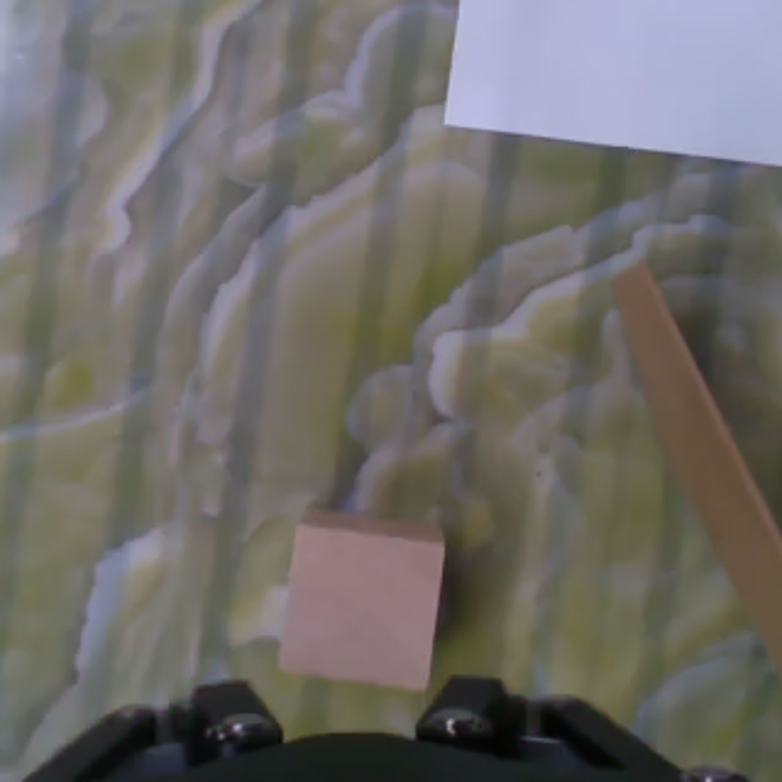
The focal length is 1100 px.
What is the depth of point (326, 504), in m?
0.401
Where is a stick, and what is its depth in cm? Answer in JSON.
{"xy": [744, 536], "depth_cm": 33.4}
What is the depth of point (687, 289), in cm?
39.7
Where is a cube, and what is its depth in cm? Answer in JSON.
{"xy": [365, 602], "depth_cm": 35.7}
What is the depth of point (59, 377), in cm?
40.0
